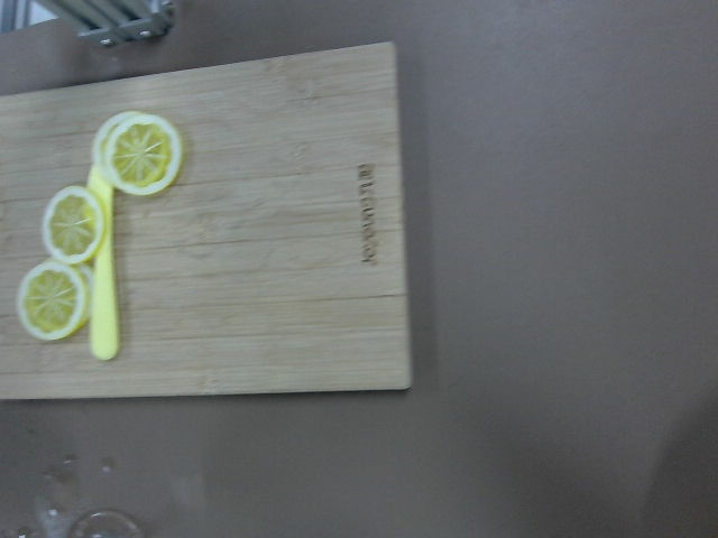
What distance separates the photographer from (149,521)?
0.397 meters

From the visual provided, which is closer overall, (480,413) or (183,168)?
(480,413)

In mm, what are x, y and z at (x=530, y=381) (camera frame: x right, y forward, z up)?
(116, 354, -78)

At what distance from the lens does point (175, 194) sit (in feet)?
1.262

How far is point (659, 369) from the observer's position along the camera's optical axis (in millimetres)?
340

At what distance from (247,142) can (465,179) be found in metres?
0.159

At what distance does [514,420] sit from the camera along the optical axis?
355mm

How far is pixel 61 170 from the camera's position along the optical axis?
15.82 inches

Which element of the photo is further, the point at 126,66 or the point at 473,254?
the point at 126,66

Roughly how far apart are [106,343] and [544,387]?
31.5 centimetres

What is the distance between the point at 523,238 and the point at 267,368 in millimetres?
201

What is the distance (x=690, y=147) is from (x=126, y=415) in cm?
44.9

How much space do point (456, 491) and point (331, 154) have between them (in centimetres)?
25.1

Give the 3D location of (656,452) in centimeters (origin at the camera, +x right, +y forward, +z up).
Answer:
(19.4, 33.9, -12.1)

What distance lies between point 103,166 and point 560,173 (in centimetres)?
32.9

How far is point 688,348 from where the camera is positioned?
0.338m

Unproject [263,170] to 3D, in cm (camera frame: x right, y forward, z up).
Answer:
(-7.0, 37.4, 7.0)

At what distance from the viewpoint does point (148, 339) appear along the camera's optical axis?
1.263 ft

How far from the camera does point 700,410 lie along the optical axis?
1.100 ft

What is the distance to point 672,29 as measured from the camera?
345mm
